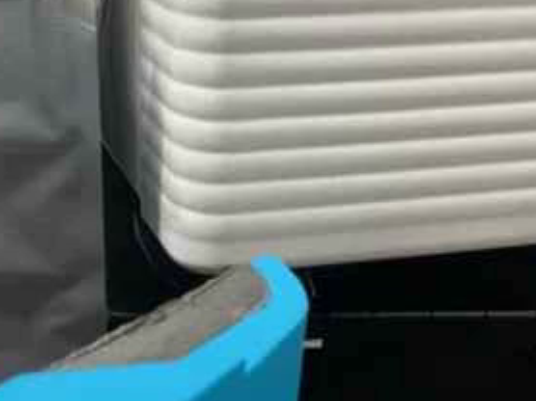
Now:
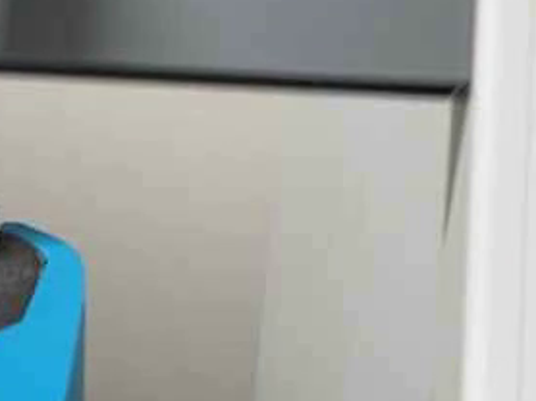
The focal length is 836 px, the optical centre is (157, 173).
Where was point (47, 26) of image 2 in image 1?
out of view
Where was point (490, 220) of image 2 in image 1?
out of view
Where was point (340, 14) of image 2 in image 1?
out of view
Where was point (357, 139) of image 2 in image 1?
out of view
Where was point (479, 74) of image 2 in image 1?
out of view
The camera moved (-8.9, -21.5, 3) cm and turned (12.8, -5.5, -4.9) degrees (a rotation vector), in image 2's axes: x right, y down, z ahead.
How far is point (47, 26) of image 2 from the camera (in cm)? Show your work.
In image 1: out of view, so can't triangulate
Depth by eye ≈ 20.6 cm
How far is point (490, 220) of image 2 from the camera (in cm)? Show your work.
In image 1: out of view, so can't triangulate
Depth by eye ≈ 18.0 cm
